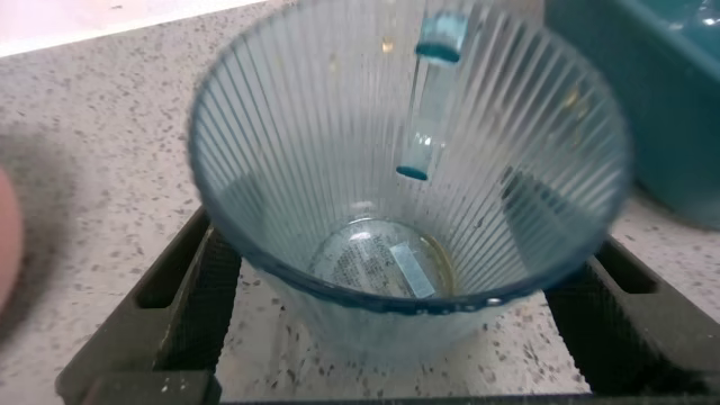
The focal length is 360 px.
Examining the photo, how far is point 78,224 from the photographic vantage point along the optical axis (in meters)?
0.180

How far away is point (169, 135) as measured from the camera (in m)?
0.211

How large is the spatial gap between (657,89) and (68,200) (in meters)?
0.269

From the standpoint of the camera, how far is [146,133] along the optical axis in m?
0.212

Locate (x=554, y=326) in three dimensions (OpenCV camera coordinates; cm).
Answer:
(8.4, 5.2, 15.0)

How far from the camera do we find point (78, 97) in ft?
0.751

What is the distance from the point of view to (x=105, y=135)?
0.211m

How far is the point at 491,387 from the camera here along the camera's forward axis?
0.139 metres

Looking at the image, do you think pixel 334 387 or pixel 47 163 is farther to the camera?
pixel 47 163

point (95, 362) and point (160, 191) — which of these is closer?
point (95, 362)

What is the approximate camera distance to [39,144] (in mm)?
209

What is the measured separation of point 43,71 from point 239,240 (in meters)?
0.277

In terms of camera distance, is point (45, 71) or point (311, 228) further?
point (45, 71)

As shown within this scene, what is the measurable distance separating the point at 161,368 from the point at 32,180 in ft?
0.637

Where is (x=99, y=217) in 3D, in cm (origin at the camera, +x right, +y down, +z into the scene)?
(-12.8, 0.8, 18.2)

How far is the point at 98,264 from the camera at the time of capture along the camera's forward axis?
0.169 meters

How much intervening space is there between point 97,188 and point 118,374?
6.49 inches
